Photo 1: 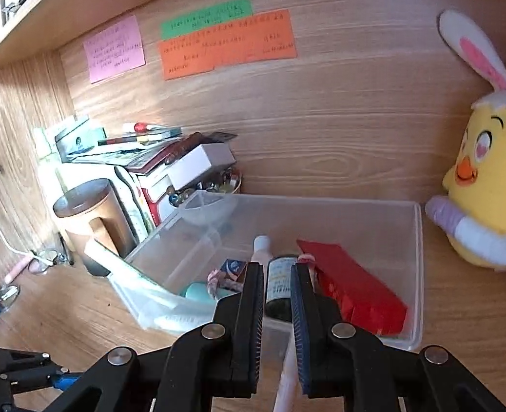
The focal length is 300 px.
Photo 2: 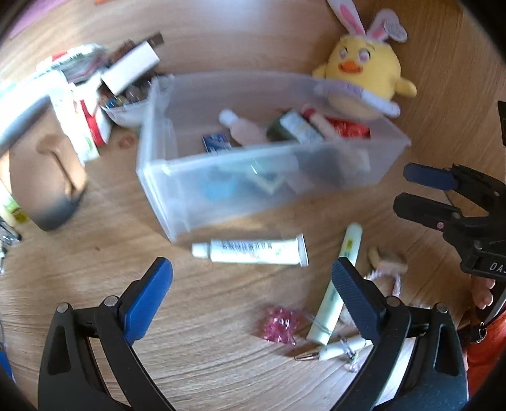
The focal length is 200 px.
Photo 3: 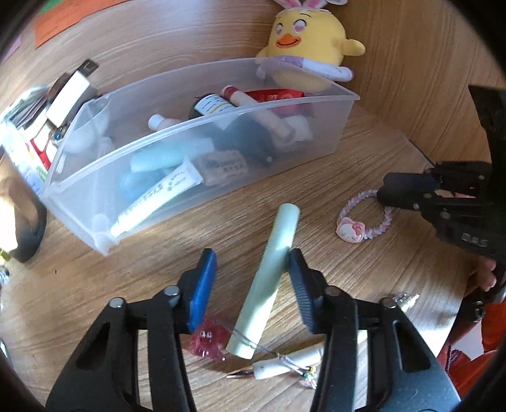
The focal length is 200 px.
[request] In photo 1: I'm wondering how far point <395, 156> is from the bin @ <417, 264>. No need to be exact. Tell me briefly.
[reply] Just about 21 cm.
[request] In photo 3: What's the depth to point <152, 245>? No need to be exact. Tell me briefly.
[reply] 13 cm, roughly.
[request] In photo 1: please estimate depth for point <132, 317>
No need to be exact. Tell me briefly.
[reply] Roughly 31 cm.
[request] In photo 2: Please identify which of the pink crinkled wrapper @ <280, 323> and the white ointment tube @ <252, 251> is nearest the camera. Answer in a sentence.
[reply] The nearer one is the pink crinkled wrapper.
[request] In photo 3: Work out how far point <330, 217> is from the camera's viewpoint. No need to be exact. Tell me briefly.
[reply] 15 cm.
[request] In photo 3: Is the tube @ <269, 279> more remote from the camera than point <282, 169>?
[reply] No.
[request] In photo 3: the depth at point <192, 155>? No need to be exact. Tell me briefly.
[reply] Looks like 11 cm.
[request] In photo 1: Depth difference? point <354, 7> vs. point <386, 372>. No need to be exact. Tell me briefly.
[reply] Around 22 cm deeper.
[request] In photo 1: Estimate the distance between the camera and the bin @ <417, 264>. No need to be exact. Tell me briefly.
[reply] 20 cm.
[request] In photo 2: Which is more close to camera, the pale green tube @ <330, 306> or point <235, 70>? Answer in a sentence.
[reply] The closer one is the pale green tube @ <330, 306>.
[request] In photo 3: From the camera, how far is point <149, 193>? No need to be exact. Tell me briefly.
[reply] Depth: 12 cm.
